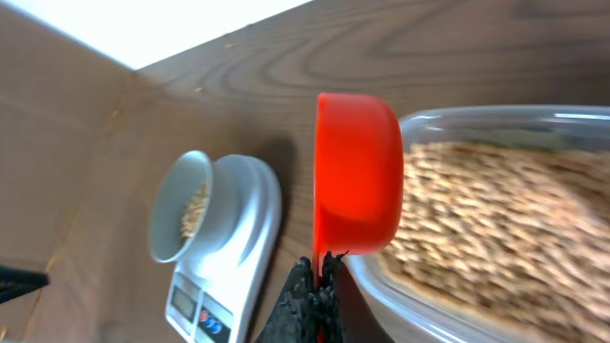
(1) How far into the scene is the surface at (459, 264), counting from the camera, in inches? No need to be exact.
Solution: Relative to the camera, the surface at (459, 264) sits at a depth of 7 in.
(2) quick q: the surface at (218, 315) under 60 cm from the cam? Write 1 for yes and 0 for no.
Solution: 1
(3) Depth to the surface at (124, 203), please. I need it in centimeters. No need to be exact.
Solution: Seen from the camera, the surface at (124, 203) lies at a depth of 70 cm.
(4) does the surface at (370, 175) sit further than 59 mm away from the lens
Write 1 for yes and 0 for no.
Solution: 1
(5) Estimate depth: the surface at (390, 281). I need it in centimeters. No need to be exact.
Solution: The camera is separated from the surface at (390, 281) by 19 cm.
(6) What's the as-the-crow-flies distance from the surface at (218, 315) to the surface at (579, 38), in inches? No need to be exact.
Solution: The distance from the surface at (218, 315) to the surface at (579, 38) is 15 in.
